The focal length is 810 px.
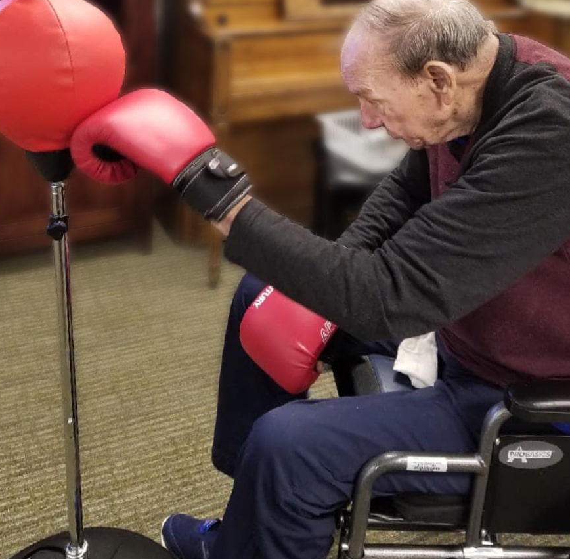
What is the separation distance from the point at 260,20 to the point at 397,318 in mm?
1766

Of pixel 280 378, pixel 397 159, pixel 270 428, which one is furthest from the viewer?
pixel 397 159

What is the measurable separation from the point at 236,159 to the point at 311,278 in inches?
71.3

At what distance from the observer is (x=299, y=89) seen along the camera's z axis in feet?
8.06

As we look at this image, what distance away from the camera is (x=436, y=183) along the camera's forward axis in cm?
128

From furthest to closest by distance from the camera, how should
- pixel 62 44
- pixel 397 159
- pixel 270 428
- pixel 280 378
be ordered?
pixel 397 159 > pixel 280 378 > pixel 270 428 > pixel 62 44

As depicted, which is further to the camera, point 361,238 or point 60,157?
point 361,238

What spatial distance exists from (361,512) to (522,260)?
0.39 metres

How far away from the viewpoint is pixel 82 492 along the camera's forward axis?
1.71m

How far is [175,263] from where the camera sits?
2.74 m

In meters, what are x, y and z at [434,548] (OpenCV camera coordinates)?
(0.21, 0.39, 1.16)

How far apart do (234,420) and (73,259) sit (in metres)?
1.45

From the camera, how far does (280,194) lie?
2.92 m

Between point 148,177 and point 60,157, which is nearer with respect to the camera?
point 60,157

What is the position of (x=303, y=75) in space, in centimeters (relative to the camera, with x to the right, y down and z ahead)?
(6, -63, 251)

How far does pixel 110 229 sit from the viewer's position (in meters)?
2.69

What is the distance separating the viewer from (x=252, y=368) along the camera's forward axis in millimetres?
1410

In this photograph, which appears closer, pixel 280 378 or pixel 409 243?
pixel 409 243

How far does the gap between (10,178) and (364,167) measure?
3.55 ft

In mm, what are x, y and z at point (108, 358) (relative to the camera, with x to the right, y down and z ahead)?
(-476, 213, 2176)

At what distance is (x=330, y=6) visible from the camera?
2671 mm

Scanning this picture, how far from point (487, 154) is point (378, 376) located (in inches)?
17.8

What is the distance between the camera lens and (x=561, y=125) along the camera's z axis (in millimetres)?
986
